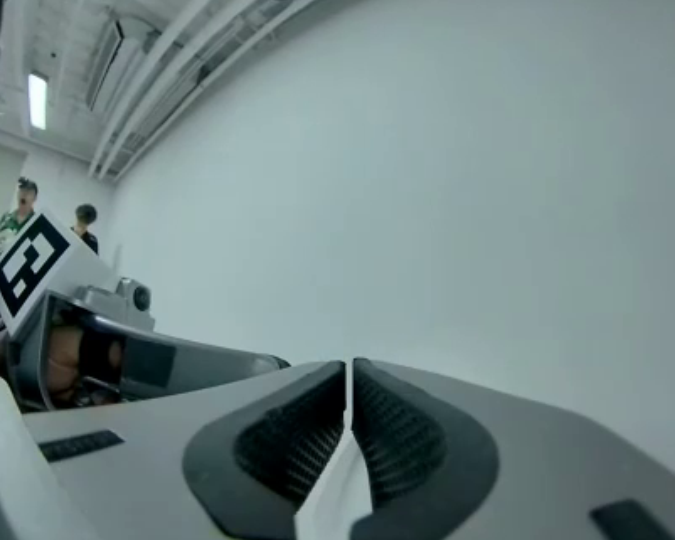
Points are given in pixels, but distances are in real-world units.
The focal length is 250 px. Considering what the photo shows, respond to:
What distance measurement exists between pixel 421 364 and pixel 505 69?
0.81 m

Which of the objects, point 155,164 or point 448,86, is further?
point 155,164

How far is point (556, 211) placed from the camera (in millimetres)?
426

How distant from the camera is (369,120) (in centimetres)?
73.2

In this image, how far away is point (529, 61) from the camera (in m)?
0.45

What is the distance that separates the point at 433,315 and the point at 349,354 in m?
0.25

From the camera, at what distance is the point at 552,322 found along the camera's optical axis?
16.39 inches

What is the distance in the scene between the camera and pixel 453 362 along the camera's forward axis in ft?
1.70

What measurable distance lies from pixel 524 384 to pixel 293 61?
1554 mm

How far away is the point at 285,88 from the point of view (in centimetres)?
102.5

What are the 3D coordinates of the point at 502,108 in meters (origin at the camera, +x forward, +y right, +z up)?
(0.497, 0.423, 0.402)

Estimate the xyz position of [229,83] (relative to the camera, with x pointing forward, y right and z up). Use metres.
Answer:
(1.404, -0.761, 1.262)

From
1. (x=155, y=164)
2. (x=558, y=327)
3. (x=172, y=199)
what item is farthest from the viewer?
(x=155, y=164)

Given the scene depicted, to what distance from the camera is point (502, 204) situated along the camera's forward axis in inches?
19.45

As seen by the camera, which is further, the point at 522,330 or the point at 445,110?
the point at 445,110

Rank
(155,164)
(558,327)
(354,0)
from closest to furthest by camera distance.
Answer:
1. (558,327)
2. (354,0)
3. (155,164)

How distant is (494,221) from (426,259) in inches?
7.03

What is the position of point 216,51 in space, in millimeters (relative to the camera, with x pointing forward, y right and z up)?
(1323, -887, 1517)

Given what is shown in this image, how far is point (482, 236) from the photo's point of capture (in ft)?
1.69

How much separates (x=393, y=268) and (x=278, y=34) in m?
1.64

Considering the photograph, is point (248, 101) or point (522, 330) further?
point (248, 101)

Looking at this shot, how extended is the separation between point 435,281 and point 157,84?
2481 millimetres

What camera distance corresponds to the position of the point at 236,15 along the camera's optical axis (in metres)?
1.03
